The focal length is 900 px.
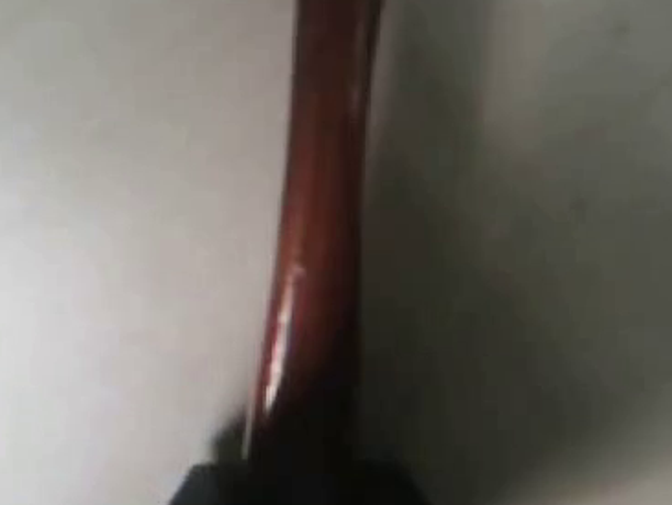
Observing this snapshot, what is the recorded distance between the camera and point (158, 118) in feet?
0.33

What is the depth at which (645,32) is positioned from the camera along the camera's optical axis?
0.299 ft

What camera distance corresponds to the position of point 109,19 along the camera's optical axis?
0.10 metres

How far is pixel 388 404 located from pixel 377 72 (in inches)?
1.63

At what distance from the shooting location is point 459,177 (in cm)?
9.9

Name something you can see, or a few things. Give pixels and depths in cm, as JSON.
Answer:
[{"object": "spoon", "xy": [313, 270], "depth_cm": 9.5}]

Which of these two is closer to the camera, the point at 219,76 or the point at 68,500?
the point at 219,76

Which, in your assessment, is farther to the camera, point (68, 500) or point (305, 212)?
point (68, 500)

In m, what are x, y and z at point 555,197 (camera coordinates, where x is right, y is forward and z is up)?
(0.024, 0.099, 0.006)

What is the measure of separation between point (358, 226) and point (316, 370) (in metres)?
0.02

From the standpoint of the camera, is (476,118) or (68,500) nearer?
(476,118)

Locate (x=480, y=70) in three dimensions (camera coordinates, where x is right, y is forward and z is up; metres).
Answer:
(0.015, 0.094, 0.018)

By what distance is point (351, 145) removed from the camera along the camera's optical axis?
0.301ft

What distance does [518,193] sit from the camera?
0.325ft

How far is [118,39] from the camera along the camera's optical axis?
96mm

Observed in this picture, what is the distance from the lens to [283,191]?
0.10 metres

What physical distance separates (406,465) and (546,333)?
0.084ft

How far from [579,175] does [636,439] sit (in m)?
0.04
